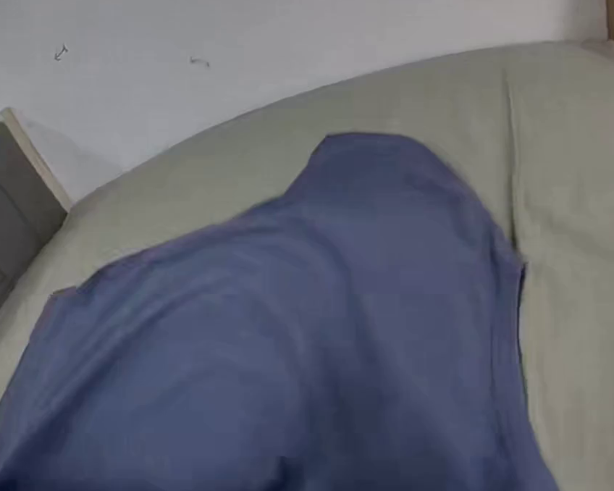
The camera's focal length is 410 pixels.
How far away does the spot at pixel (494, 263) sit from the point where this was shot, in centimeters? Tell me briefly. The range from the camera to the spot at pixel (494, 263) is 29.4 centimeters.
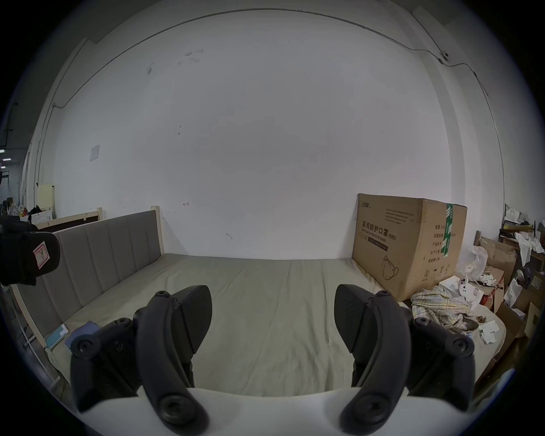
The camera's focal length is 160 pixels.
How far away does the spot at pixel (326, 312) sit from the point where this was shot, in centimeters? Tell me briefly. The range from the camera to the spot at pixel (326, 312) is 56.4 centimeters.
